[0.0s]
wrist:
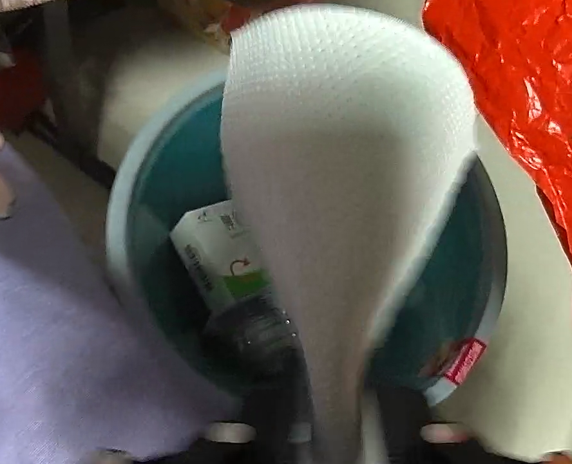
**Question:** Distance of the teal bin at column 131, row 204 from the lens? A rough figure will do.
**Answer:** 8 inches

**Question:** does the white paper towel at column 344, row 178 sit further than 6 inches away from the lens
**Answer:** no

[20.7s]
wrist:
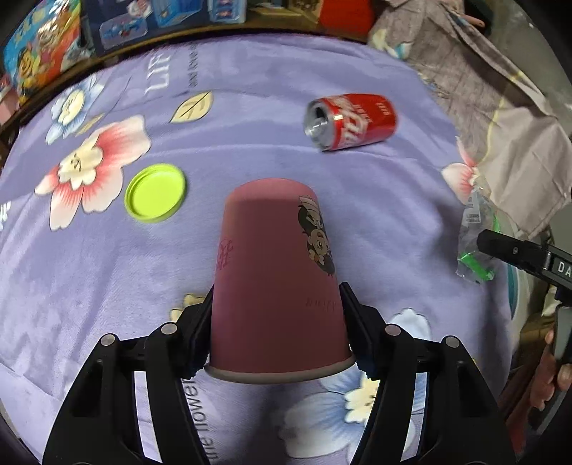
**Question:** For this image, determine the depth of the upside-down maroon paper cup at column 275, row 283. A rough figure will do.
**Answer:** 3 inches

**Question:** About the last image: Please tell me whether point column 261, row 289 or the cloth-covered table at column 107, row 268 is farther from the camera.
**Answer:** the cloth-covered table at column 107, row 268

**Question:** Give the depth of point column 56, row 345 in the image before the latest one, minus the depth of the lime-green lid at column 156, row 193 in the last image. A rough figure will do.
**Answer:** -2 inches

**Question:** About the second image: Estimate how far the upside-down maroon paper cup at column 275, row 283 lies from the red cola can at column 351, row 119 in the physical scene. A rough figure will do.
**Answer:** 7 inches

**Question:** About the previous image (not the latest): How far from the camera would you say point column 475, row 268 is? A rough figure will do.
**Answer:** 9 inches

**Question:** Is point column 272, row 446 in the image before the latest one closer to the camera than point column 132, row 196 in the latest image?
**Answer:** yes

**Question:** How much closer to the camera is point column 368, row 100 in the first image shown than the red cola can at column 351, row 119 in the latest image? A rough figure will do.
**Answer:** 4 inches

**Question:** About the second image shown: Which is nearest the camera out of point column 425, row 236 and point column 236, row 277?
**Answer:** point column 236, row 277

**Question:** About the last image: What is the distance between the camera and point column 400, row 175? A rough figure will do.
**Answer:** 9 inches

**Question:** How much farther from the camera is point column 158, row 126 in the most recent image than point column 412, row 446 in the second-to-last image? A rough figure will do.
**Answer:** 4 inches

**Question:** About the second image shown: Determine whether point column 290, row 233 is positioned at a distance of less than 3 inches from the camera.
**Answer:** no

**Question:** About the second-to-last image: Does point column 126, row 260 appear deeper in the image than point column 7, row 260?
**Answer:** yes

